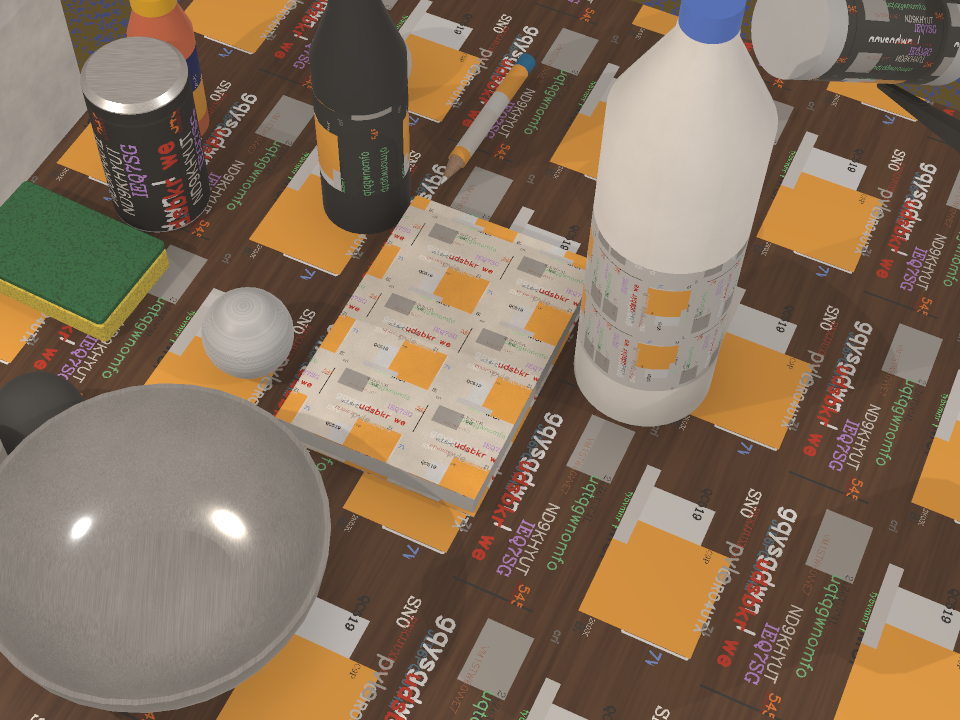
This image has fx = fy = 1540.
**Question:** Work out how far the marker near [489, 115] is from the camera's viewpoint. (Unit: cm) Use a full sentence.
**Answer:** The marker near [489, 115] has a depth from the camera of 108.1 centimeters.

**Question:** Who's closer to the camera, the sponge near [75, 261] or the bottle near [672, 217]? Use a full sentence.
**Answer:** In the depth comparison of the sponge near [75, 261] and the bottle near [672, 217], the closer one is the bottle.

**Question:** Guess how far the book near [439, 354] is from the lens. (Unit: cm) Use a full sentence.
**Answer:** The camera is separated from the book near [439, 354] by 95.4 centimeters.

**Question:** Give me the range from the camera to point [33, 221]. (Unit: cm) Use a full sentence.
**Answer:** From where the picture was taken, point [33, 221] is about 100.2 centimeters away.

